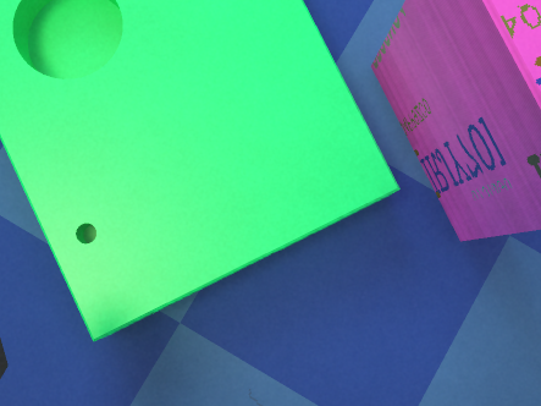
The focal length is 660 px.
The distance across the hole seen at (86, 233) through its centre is 4 millimetres.
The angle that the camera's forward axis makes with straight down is 6 degrees.
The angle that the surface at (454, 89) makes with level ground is 90 degrees.
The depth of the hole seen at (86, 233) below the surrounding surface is 6 millimetres.
